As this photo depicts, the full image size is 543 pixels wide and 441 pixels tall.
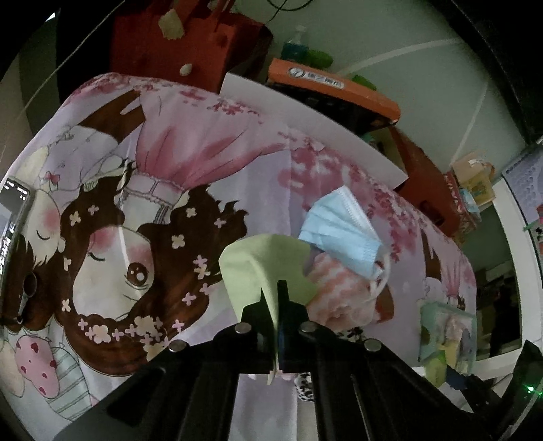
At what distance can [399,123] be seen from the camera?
0.517 meters

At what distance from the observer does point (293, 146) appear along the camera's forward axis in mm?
285

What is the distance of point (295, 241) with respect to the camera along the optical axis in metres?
0.160

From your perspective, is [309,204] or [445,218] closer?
[309,204]

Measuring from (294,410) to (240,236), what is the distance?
0.565 feet

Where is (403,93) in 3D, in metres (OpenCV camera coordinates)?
(0.401, -0.424, 0.430)

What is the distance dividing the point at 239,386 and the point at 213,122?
0.296m

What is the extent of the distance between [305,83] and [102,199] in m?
0.317

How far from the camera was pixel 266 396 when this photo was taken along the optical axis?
0.444ft

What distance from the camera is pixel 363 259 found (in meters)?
0.156

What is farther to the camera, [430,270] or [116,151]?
[430,270]

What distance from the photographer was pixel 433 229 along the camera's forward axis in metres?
0.396

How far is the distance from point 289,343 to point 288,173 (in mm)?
217

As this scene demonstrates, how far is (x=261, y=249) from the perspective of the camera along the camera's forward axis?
0.136 m

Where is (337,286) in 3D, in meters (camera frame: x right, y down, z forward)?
(0.053, 0.041, 0.156)

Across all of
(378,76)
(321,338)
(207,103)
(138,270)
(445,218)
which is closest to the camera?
(321,338)

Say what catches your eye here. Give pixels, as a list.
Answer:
- cloth (261,267)

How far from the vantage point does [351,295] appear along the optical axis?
0.151m
